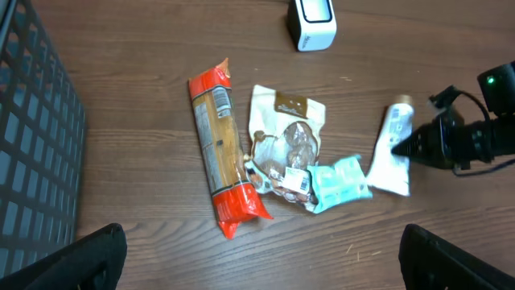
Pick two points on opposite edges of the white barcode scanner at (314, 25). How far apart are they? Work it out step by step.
Actual size ≈ 10.8 cm
Edge pixels: (288, 25), (335, 25)
Apparent size = 335 - 288 = 47 px
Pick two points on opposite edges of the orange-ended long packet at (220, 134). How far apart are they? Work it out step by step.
Actual size ≈ 26.9 cm
Edge pixels: (203, 72), (245, 221)
Apparent size = sqrt((245 - 203)^2 + (221 - 72)^2) = 155 px
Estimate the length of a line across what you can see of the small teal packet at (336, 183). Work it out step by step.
Actual size ≈ 6.7 cm
Edge pixels: (331, 166), (342, 203)
Apparent size = sqrt((342 - 331)^2 + (203 - 166)^2) = 39 px
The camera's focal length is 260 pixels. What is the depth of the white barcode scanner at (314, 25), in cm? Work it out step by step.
Depth = focal length * actual size / apparent size = 260 * 10.8 / 47 = 59.7 cm
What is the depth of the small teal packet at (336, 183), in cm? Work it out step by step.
Depth = focal length * actual size / apparent size = 260 * 6.7 / 39 = 44.7 cm
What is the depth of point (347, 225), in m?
0.460
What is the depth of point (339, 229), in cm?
45.4
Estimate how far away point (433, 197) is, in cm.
51.7
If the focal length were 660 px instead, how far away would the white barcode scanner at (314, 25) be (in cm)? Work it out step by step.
Depth = focal length * actual size / apparent size = 660 * 10.8 / 47 = 151.7 cm
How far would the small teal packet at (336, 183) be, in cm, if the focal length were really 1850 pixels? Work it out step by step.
Depth = focal length * actual size / apparent size = 1850 * 6.7 / 39 = 317.8 cm
